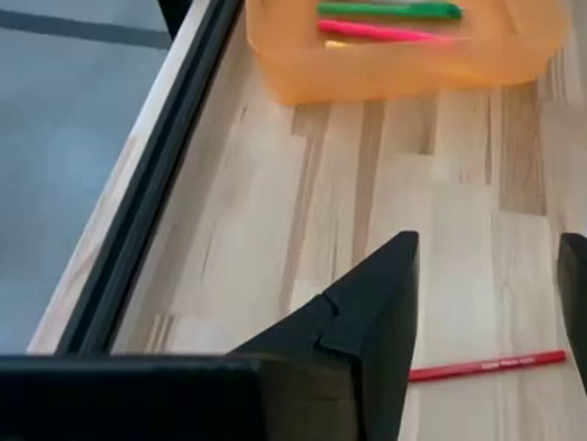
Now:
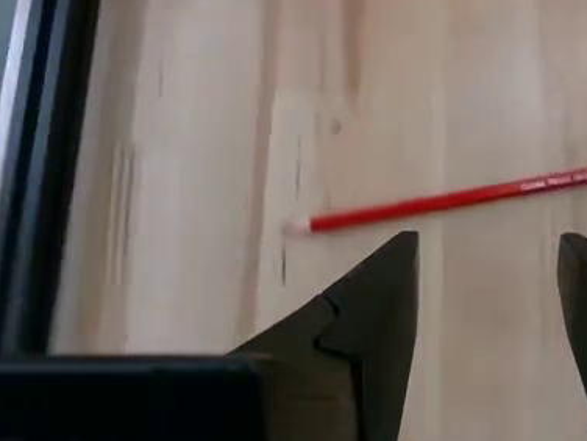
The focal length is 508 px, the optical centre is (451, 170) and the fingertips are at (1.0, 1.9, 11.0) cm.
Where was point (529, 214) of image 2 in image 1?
[486, 388]
